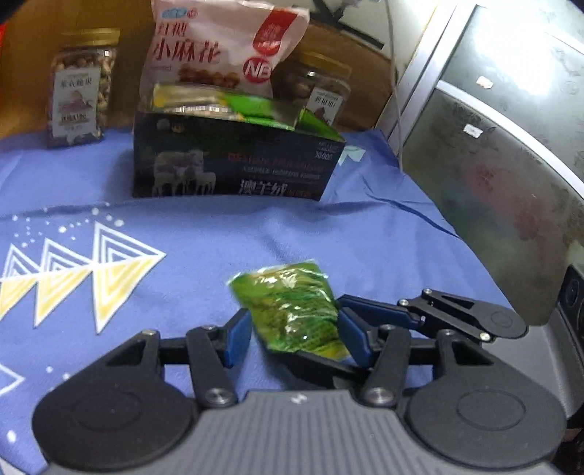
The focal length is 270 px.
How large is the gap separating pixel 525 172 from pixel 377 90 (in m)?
0.370

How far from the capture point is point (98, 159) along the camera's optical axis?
0.237 metres

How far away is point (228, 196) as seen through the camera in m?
0.244

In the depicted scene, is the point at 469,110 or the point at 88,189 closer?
the point at 88,189

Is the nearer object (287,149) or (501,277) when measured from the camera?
(287,149)

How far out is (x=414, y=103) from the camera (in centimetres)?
53.0

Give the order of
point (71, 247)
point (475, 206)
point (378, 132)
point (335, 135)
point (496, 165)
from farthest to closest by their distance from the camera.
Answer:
point (378, 132)
point (475, 206)
point (496, 165)
point (335, 135)
point (71, 247)

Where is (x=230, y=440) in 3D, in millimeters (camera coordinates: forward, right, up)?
(45, -14, -39)

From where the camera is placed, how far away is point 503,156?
40.2cm

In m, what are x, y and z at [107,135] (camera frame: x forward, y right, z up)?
(0.289, -0.273, 0.166)

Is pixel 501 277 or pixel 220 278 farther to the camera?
pixel 501 277

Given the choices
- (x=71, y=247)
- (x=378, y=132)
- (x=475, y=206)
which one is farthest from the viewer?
(x=378, y=132)

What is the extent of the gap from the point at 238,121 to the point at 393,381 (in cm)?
21.3

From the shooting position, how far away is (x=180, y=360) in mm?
88

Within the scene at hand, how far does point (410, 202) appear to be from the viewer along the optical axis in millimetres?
425

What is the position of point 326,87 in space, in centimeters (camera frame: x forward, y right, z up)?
(36.6, 4.2, 25.5)

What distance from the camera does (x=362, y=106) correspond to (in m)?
0.540

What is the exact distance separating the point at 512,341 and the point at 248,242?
211 millimetres

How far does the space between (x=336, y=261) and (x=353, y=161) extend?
0.268 m

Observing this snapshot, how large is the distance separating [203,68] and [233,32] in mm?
70

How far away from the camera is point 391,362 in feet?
0.243

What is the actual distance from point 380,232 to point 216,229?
194 mm

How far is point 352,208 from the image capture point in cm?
32.9
